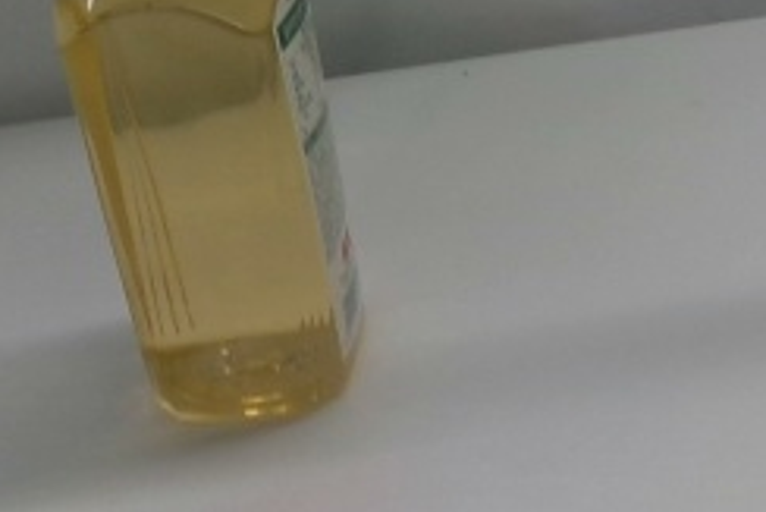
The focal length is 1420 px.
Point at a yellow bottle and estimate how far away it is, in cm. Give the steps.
Pixel: (202, 111)
Edge pixels: (67, 70), (311, 12)
Size in pixels = sqrt((311 - 67)^2 + (70 - 12)^2) = 251 px
True size: about 6.2 cm
Depth = focal length * true size / size in pixels = 1420 * 6.2 / 251 = 35.1 cm
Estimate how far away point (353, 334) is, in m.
0.409
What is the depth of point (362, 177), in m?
0.511
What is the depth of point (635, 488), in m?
0.354
